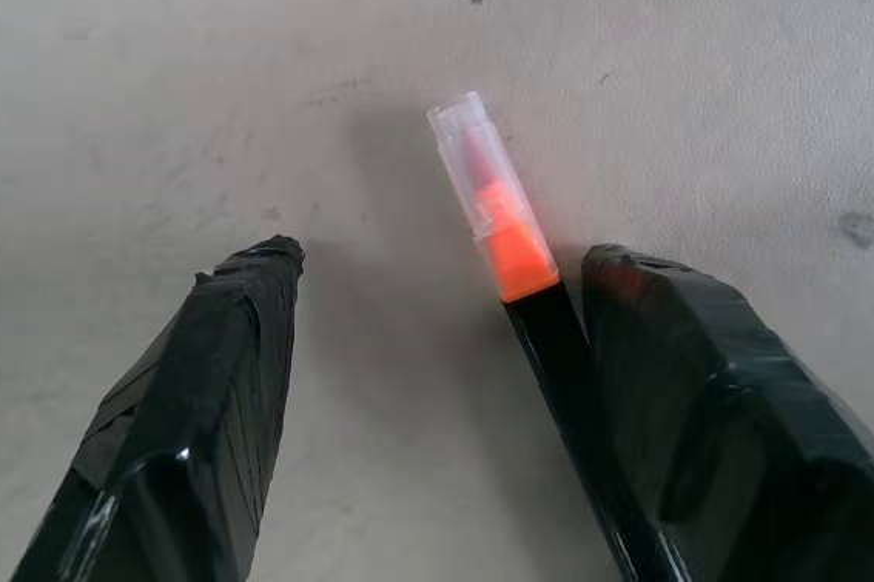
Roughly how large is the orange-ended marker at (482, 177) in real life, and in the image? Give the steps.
Actual span ≈ 3.4 cm
Endpoints: (449, 103), (533, 293)
Apparent span = √((533 - 449)² + (293 - 103)²) = 208 px
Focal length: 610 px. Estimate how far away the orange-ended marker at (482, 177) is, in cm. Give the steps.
Distance = focal length · actual span / apparent span = 610 · 3.4 / 208 = 10.0 cm
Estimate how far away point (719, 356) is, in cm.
6.3
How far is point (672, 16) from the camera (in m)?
0.10
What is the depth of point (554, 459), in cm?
9.5
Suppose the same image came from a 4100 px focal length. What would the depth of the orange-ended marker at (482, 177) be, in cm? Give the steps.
Distance = focal length · actual span / apparent span = 4100 · 3.4 / 208 = 67.0 cm
